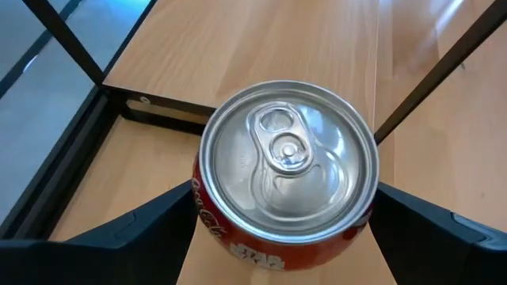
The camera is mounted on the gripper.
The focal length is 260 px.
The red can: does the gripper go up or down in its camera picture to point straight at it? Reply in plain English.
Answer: In the camera picture, the jaws need to travel toward the red can by going up.
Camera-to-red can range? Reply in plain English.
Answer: The red can appears at a camera distance of 3.0 inches.
